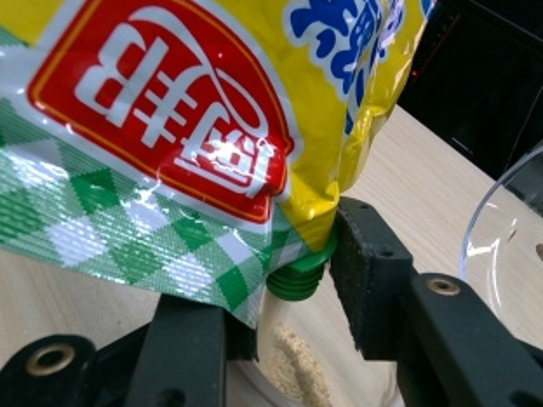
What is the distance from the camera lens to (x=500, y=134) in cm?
171.1

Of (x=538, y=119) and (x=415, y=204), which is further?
(x=538, y=119)

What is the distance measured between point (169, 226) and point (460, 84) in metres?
2.049

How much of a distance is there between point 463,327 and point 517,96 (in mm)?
1922

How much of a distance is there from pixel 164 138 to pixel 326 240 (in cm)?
5.0

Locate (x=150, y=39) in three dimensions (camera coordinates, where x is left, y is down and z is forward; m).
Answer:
(0.018, -0.024, 0.055)

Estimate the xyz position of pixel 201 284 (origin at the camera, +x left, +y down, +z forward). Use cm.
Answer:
(1.3, 1.4, 6.7)

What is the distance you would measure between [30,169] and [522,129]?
6.379ft

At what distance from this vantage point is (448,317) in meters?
0.066

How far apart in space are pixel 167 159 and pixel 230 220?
0.016 m

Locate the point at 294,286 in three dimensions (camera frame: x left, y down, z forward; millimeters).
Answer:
(-6, 22, 99)

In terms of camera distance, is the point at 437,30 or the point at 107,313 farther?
the point at 437,30

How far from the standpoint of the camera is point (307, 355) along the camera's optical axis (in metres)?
0.210

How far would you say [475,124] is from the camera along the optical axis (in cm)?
177.4

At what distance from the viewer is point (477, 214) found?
0.138 metres

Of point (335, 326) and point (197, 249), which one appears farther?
point (335, 326)

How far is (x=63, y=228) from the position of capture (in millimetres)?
55

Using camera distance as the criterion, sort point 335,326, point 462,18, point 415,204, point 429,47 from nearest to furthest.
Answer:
point 335,326, point 415,204, point 462,18, point 429,47

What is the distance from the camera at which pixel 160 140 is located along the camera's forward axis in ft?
0.203

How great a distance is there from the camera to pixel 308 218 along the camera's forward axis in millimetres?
84

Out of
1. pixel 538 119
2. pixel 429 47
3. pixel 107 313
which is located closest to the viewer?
pixel 107 313

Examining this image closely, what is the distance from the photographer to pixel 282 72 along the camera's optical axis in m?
0.067

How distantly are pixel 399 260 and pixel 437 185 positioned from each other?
0.390 m
